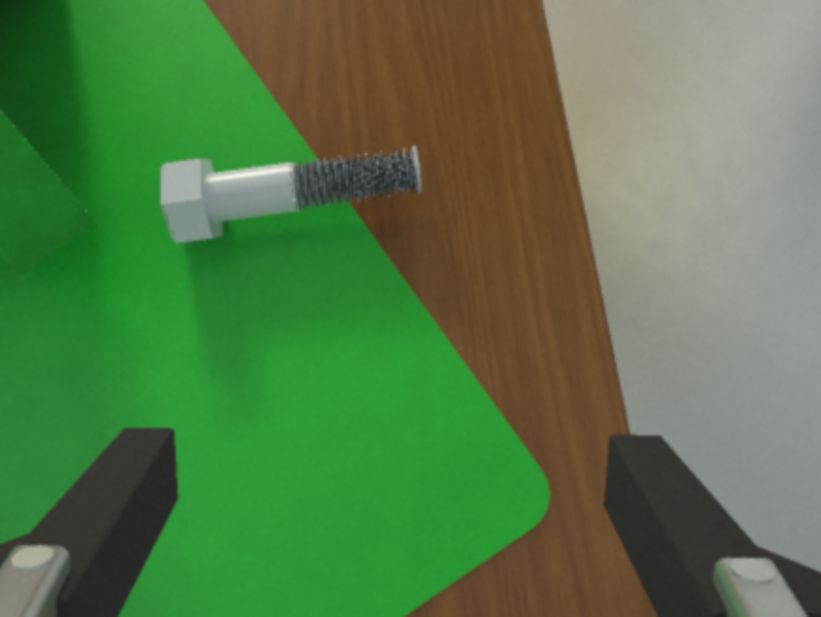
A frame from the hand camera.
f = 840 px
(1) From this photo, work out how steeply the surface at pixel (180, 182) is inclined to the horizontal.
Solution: 0°
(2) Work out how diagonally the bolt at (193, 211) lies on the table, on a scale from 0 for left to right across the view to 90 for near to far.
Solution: 7°
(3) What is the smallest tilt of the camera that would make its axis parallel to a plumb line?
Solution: 22°
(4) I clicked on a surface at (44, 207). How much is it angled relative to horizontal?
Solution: 90°
